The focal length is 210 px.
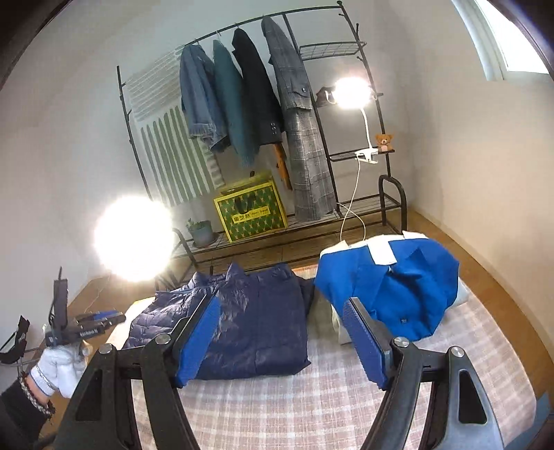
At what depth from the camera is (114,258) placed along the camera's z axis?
0.71m

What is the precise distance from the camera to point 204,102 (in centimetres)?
70.9

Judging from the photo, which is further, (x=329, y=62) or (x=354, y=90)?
(x=329, y=62)

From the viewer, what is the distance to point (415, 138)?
115.4 cm

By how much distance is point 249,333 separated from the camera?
1.420ft

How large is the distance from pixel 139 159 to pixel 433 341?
1.58m

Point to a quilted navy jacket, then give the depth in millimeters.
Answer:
[242, 322], 466 millimeters

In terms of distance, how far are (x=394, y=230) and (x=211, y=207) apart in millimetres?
1158

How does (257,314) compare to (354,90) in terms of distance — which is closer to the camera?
(257,314)

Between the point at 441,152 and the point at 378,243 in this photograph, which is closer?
the point at 378,243

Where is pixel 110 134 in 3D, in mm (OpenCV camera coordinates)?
(-1517, -962, 1315)

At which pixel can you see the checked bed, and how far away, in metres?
(312, 408), 0.281 metres

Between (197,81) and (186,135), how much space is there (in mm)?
359

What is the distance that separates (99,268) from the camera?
6.700 feet

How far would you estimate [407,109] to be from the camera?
110.5cm

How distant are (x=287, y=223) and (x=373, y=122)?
0.88 m

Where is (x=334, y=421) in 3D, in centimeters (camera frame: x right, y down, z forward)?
(9.2, 29.4, 24.8)

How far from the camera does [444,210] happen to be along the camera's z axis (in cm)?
105.8

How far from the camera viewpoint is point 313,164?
0.87 metres

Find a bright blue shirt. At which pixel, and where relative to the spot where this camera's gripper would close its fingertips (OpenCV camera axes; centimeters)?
(398, 287), offset (24.4, 5.9, 25.1)
